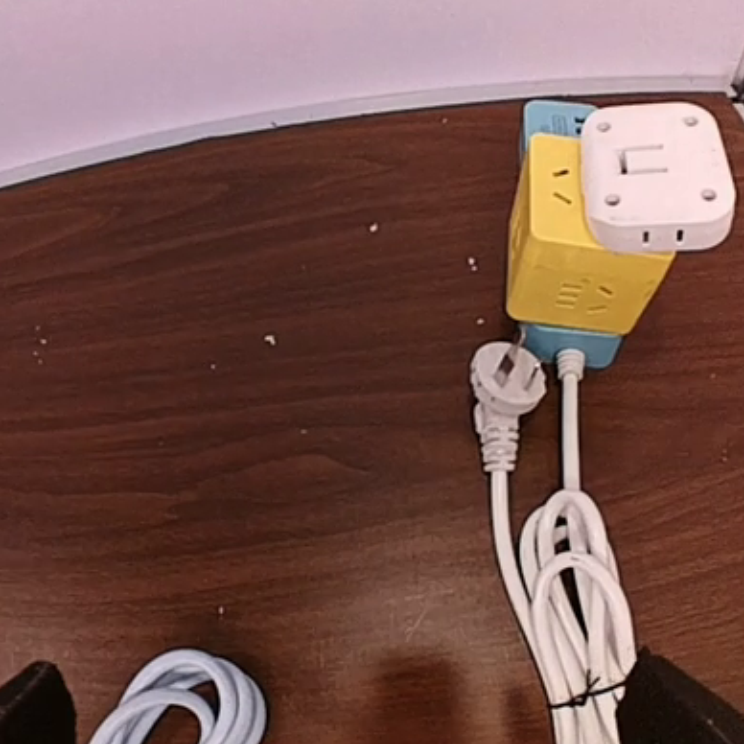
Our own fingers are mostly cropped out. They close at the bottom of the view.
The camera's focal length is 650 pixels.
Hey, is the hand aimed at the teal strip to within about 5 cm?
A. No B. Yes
A

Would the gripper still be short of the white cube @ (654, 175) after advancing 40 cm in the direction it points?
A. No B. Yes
A

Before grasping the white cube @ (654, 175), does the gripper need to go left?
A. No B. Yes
A

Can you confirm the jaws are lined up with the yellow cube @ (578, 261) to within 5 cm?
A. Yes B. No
B

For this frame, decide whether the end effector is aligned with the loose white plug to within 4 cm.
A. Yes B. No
B

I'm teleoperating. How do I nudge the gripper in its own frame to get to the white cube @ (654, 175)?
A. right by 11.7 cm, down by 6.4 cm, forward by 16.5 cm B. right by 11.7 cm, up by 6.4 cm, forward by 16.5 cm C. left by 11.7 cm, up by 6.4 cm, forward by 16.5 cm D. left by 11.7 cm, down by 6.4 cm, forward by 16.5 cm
B

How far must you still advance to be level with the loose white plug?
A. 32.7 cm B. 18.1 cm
B

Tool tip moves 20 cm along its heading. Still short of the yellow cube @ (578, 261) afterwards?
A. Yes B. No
B

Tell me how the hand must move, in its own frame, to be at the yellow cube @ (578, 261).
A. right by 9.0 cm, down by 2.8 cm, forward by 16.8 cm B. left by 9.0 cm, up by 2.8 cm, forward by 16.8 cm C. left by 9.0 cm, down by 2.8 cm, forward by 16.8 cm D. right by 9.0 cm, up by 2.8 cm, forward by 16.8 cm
D

